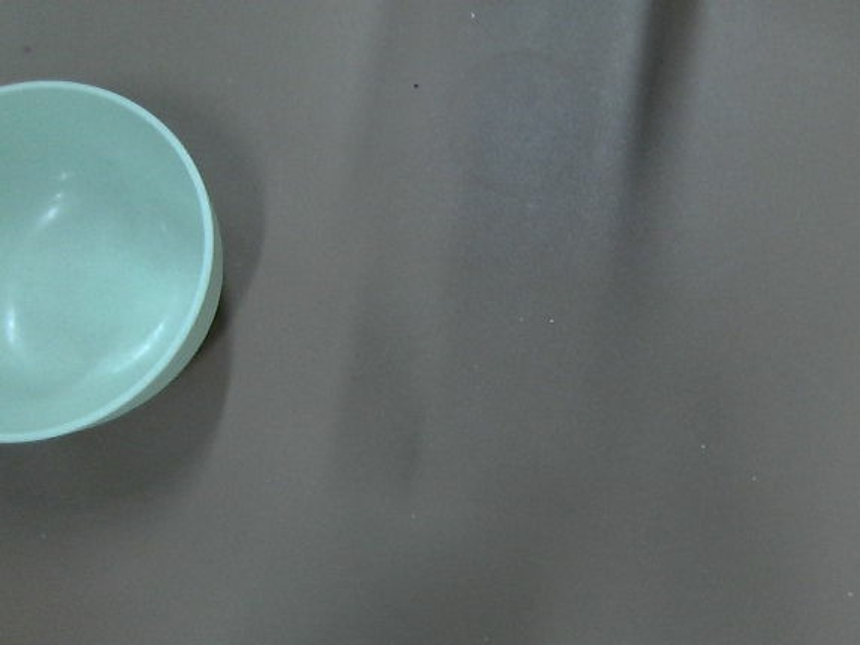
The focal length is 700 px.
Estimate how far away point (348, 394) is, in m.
0.30
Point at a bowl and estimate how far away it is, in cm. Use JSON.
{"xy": [109, 226], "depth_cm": 30.5}
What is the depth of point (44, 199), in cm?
30.1
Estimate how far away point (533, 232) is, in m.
0.31
